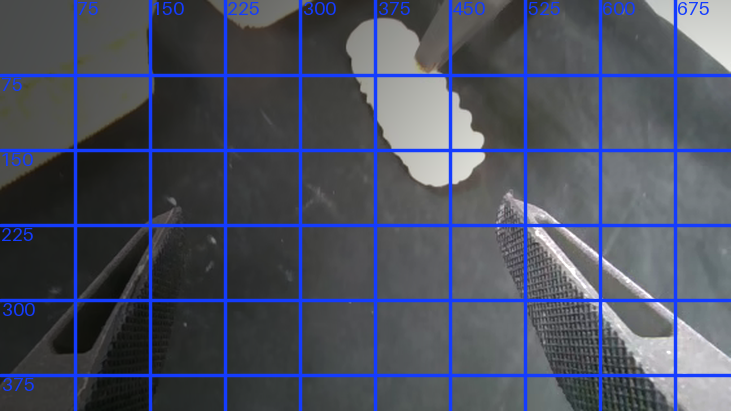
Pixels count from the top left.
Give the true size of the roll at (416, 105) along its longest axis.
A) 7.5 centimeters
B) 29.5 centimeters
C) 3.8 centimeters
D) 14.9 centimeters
D) 14.9 centimeters
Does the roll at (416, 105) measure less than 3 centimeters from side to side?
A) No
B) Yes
A) No
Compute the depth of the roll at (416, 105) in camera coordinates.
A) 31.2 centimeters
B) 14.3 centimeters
A) 31.2 centimeters
